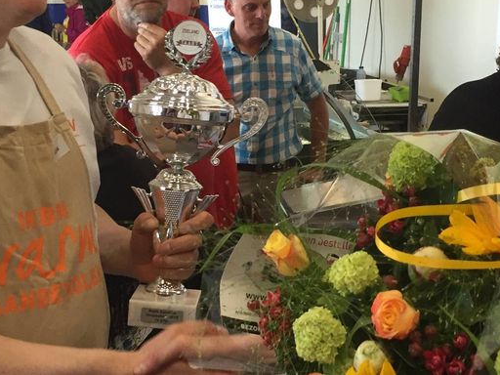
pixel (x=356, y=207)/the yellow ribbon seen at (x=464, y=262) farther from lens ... Pixel (x=356, y=207).
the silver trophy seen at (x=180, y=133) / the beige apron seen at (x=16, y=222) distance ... 247 millimeters.
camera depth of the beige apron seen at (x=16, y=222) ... 965 millimeters.
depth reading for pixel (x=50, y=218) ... 1005 millimeters.
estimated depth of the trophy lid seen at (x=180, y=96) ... 1126 millimeters.
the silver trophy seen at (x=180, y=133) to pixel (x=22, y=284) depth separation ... 165 millimeters.
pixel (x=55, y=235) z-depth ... 1006 millimeters.
